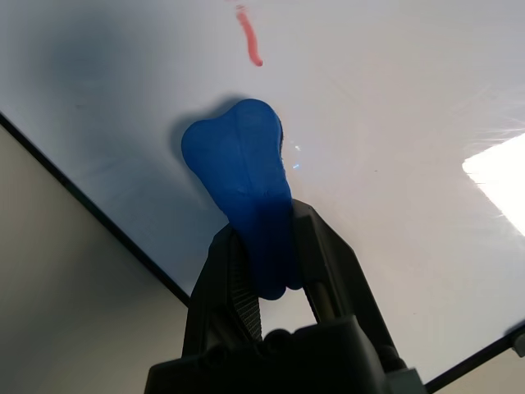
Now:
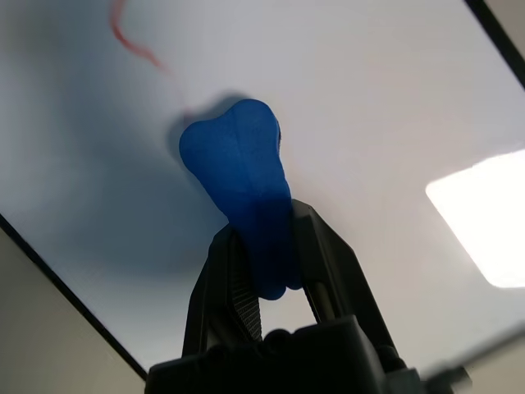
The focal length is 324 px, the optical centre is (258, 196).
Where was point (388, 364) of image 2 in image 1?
on the gripper
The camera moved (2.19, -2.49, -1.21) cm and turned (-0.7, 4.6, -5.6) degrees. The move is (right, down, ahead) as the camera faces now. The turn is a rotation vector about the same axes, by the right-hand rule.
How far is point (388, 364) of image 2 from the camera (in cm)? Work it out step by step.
In image 1: it moves with the camera, so can't triangulate
Depth ≈ 6.7 cm
